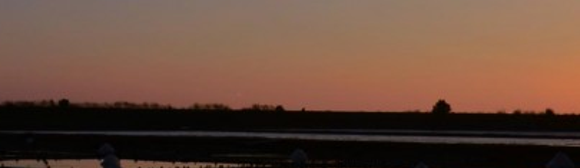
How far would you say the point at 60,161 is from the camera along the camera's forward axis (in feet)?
189

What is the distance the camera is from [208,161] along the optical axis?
55634mm

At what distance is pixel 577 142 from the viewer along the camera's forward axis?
231 feet

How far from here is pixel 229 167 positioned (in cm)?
5114

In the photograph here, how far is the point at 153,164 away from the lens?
181 ft

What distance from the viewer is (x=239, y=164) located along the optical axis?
53.7 m

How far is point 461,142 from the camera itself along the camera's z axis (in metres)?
65.4

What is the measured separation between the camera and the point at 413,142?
6524cm
